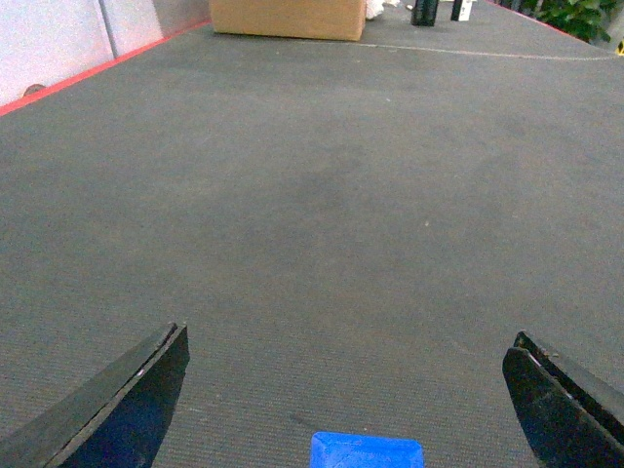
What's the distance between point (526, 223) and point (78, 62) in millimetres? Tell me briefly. ~946 millimeters
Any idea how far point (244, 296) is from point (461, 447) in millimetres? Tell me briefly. ~189 millimeters
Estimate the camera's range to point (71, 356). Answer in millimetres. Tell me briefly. 275 millimeters or so.
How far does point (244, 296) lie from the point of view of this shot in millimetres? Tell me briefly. Maybe 323 millimeters.
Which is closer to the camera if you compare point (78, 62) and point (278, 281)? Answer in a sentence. The nearer one is point (278, 281).
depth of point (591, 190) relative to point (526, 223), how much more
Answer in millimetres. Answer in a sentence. Depth difference is 67 millimeters.
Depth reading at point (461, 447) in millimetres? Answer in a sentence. That's 232 millimeters.
